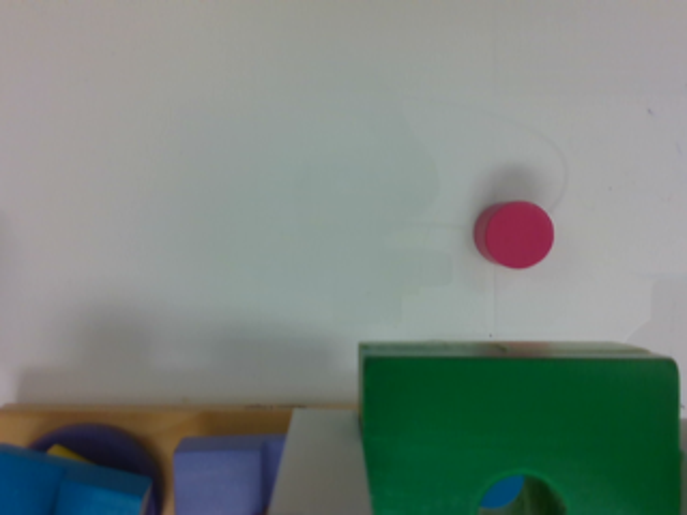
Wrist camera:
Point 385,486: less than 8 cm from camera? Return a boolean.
False
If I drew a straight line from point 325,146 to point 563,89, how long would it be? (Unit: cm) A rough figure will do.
13 cm
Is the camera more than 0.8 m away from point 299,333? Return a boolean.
False
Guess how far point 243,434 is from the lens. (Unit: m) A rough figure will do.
0.34 m
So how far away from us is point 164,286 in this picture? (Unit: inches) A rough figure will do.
14 in
